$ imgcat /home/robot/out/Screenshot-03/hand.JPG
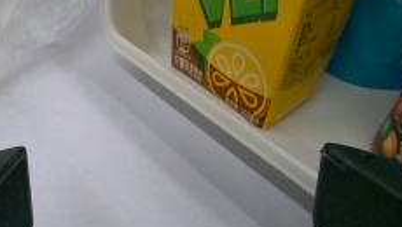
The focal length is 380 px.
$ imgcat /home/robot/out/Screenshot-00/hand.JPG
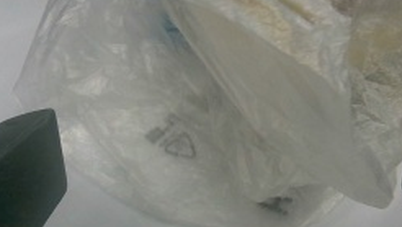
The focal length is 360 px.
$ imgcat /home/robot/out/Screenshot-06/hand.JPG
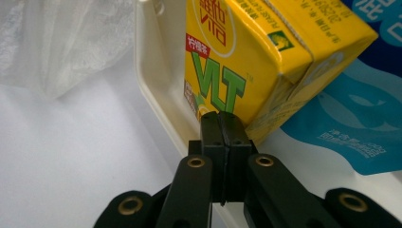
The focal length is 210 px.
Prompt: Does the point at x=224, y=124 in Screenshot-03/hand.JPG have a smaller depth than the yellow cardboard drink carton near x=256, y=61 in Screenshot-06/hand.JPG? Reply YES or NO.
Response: NO.

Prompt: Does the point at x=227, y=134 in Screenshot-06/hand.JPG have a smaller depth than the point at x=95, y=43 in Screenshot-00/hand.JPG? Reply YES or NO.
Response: YES.

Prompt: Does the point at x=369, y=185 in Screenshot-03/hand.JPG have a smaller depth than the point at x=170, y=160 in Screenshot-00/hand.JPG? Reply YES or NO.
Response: YES.

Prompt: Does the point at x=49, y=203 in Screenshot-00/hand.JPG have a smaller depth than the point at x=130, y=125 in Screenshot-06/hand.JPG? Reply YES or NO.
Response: YES.

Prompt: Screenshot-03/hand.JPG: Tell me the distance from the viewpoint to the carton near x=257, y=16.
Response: ~14.9 centimetres.

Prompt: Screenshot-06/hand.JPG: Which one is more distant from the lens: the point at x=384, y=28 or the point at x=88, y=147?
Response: The point at x=88, y=147.

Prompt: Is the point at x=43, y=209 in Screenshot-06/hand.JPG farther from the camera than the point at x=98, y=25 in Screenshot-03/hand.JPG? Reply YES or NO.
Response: NO.

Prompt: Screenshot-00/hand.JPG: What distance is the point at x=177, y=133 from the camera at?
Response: ~19.5 centimetres.

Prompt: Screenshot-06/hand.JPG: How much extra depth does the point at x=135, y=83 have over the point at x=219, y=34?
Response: ~10.5 centimetres.

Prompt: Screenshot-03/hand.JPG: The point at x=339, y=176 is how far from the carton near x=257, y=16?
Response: ~7.7 centimetres.

